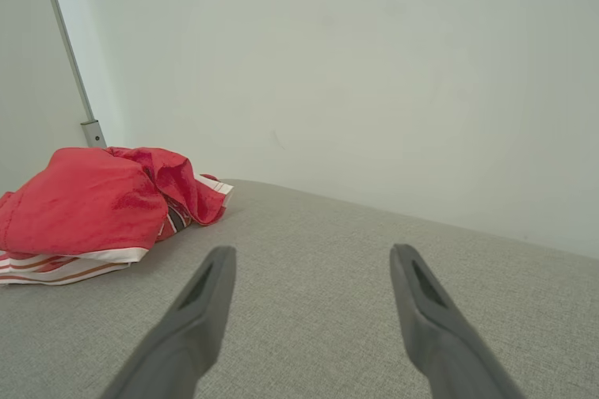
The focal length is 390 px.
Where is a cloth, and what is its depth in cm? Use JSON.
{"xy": [113, 197], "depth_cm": 33.5}
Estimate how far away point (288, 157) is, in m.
0.71
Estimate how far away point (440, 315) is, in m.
0.09
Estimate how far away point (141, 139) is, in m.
0.99
